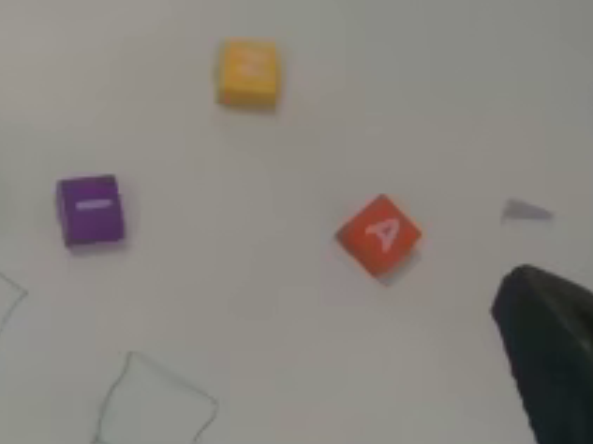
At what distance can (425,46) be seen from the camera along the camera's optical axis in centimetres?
55.5

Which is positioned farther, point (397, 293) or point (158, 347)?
point (397, 293)

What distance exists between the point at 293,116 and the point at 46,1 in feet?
0.485

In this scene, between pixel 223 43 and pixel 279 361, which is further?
pixel 223 43

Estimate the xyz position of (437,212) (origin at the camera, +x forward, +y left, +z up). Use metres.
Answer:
(0.517, -0.071, 0.004)

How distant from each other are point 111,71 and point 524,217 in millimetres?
235

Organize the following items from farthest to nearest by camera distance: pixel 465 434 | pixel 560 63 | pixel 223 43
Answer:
1. pixel 560 63
2. pixel 223 43
3. pixel 465 434

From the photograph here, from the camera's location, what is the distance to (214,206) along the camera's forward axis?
479 mm

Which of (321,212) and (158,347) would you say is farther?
(321,212)

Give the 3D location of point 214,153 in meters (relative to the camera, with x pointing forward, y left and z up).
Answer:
(0.491, 0.044, 0.036)

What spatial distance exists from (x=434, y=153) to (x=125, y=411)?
0.223m

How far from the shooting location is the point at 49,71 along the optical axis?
47.9 cm

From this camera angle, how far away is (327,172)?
506 mm

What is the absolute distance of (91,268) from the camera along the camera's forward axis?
17.58 inches

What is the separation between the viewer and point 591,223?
0.544m

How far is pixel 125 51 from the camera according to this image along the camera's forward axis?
1.631ft

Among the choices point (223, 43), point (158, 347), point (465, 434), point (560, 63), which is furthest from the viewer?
point (560, 63)

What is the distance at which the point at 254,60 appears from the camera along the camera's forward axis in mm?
499

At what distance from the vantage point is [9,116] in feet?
1.518

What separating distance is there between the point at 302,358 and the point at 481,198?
139 millimetres

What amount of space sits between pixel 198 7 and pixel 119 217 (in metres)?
0.142

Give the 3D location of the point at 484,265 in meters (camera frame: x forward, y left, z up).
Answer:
(0.514, -0.095, -0.024)

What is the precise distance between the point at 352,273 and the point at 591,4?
0.234 m
